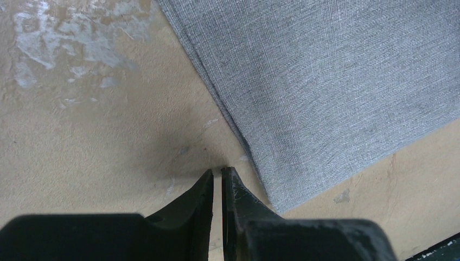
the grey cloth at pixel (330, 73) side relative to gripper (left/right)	Right
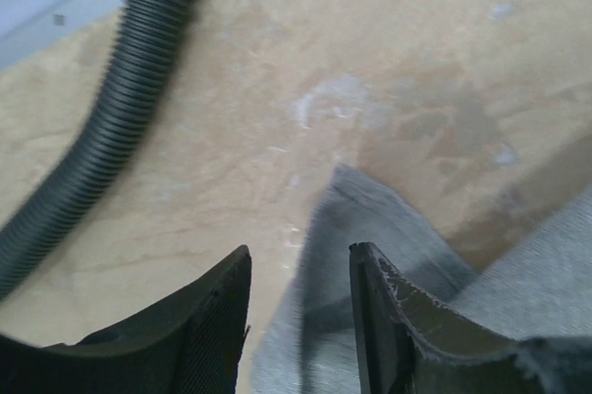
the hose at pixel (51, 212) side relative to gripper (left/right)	Left
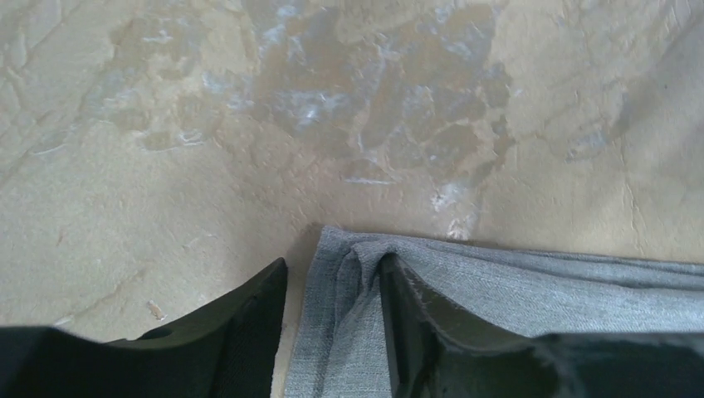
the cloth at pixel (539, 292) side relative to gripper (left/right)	Right
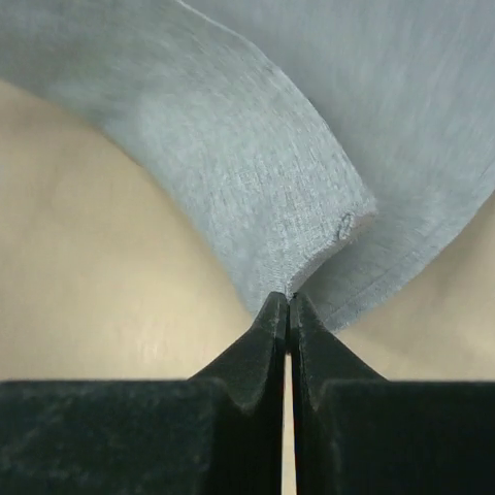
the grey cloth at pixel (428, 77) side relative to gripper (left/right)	Right
